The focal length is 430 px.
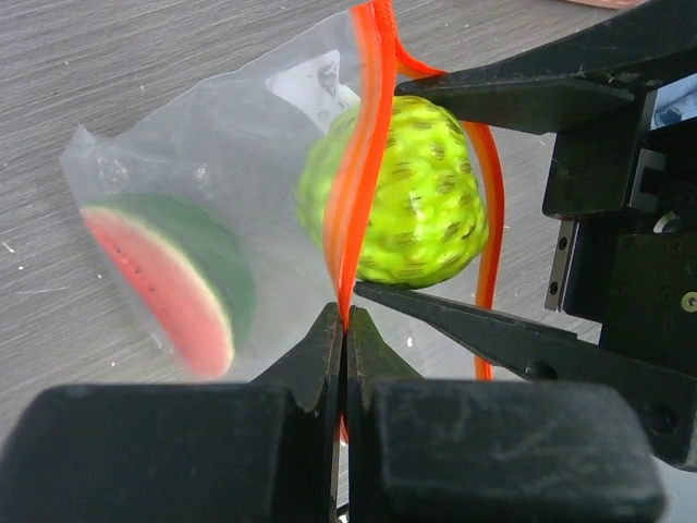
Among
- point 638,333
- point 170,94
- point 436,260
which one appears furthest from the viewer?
point 170,94

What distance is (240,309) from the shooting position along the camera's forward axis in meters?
0.37

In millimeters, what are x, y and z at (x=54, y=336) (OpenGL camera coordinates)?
(-234, -58, -336)

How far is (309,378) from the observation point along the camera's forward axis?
0.269 ft

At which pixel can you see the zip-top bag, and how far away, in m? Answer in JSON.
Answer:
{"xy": [196, 163], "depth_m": 0.353}

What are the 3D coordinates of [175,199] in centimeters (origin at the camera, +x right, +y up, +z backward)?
(-14.3, 5.3, -35.3)

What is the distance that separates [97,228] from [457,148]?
0.983 feet

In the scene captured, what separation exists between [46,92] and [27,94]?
0.01 meters

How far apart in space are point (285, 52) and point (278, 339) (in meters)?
0.25

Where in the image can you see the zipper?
(365, 163)

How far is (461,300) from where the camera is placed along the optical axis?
0.42 m

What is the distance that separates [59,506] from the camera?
29 millimetres

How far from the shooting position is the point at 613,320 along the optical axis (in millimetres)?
141

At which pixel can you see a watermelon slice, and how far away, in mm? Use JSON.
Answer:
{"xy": [163, 283], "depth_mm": 349}

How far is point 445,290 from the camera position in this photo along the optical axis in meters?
0.42

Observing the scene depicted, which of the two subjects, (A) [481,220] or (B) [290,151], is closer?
(A) [481,220]

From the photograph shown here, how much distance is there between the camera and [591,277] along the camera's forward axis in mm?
178

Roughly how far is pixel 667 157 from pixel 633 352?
69mm

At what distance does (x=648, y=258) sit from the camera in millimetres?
131

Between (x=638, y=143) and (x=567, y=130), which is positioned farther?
(x=567, y=130)
